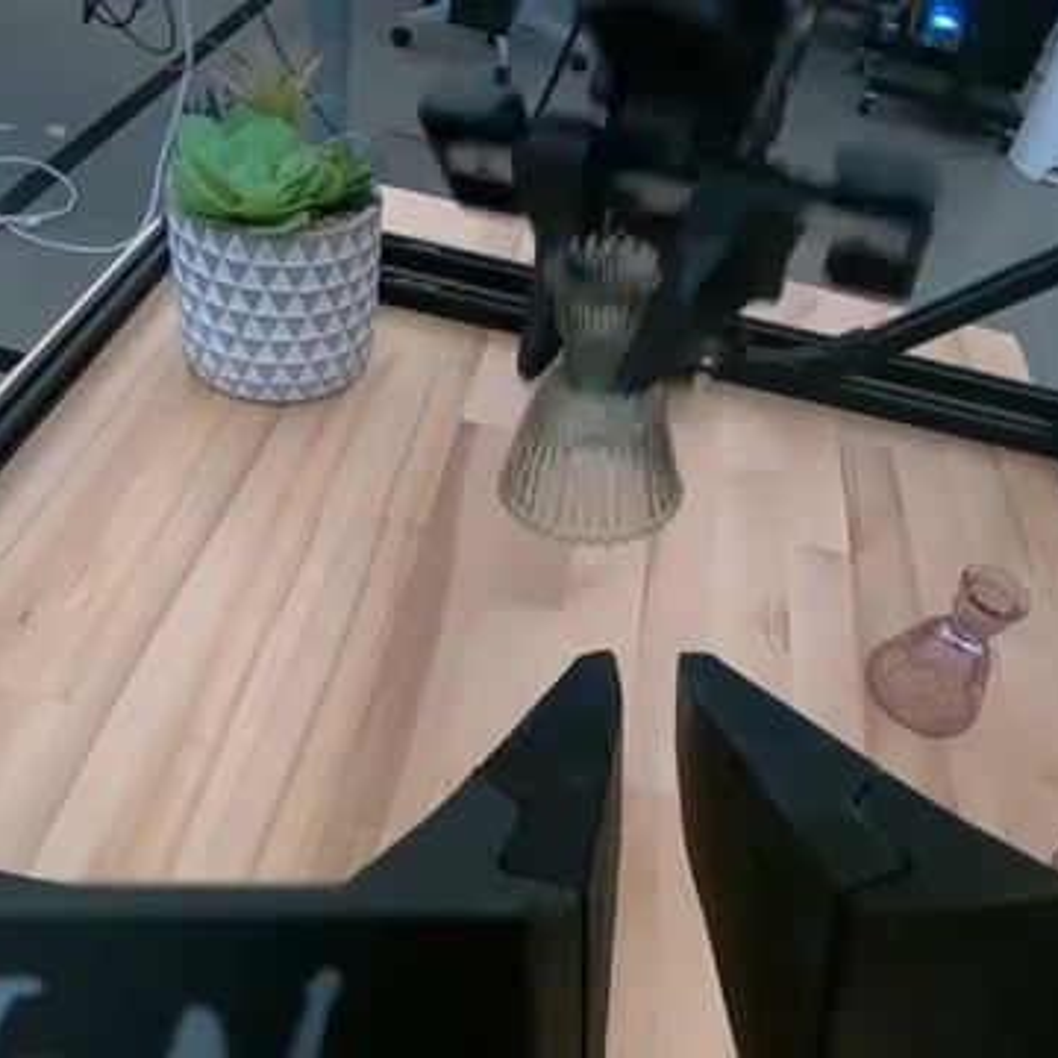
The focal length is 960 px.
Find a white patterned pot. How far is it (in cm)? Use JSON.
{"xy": [274, 289], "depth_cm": 57.6}
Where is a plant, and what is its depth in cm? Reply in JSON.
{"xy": [268, 180], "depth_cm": 54.4}
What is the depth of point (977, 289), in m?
0.683
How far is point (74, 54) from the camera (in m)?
2.836
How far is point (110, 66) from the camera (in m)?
2.836
